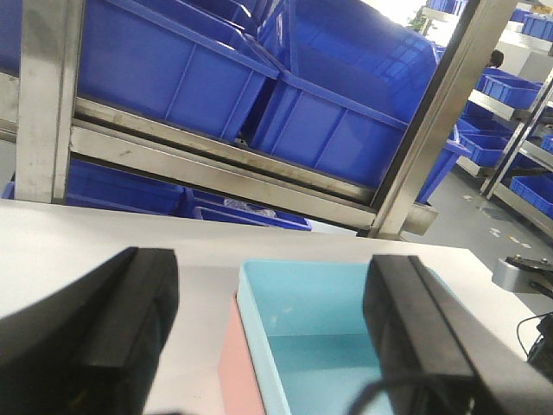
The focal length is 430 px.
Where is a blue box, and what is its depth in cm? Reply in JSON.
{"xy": [328, 346], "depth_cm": 52.3}
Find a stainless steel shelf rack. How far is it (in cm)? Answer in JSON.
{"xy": [216, 164], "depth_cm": 76.1}
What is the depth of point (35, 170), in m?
0.607
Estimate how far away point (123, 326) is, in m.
0.082
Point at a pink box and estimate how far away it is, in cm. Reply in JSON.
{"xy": [235, 372], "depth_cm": 41.8}
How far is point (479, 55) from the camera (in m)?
0.722
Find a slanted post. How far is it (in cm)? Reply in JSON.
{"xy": [432, 130], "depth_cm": 74.9}
